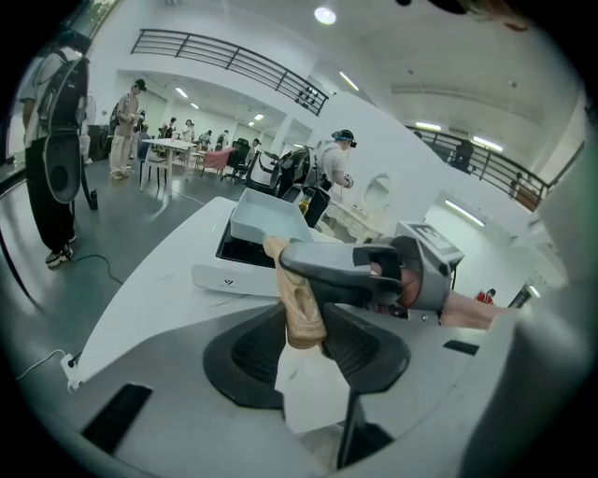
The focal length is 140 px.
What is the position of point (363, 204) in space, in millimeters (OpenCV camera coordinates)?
(1038, -534, 2234)

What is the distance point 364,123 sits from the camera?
2.23 metres

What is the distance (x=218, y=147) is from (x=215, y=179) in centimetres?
164.2

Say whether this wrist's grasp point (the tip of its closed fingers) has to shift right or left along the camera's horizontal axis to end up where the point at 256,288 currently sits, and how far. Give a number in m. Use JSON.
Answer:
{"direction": "left", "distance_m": 0.093}

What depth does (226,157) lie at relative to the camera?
285.9 cm

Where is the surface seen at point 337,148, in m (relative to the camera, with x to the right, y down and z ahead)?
(0.362, -0.897, 1.282)

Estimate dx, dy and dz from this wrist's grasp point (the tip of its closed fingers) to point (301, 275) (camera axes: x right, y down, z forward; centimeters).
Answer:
(-0.9, -1.8, 1.3)

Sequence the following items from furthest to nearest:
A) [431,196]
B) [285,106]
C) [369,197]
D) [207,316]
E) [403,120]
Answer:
[403,120], [285,106], [369,197], [431,196], [207,316]

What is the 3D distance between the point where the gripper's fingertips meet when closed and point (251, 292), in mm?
183

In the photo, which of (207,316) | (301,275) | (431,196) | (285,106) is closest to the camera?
(301,275)

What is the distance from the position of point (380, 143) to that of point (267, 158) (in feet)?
8.02

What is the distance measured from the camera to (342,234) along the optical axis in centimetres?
219.2

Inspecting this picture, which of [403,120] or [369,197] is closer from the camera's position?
[369,197]

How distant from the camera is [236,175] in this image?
140.57 inches

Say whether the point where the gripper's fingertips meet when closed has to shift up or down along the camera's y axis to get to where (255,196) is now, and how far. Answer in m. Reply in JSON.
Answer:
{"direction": "up", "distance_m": 0.163}

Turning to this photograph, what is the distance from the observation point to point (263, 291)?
10.17 inches

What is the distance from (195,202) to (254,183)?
5.631 feet

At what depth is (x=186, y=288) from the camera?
214 millimetres

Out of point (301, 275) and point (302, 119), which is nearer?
point (301, 275)

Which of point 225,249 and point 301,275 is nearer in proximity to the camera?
point 301,275

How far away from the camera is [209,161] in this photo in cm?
265.0

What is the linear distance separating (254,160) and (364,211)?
2.88 meters

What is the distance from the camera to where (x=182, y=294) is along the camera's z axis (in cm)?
20.1

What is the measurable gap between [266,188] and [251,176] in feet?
1.63

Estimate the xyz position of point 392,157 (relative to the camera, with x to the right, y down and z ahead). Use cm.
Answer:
(143.3, -125.8, 183.3)

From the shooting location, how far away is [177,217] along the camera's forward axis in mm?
1439

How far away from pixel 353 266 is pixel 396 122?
2959 mm
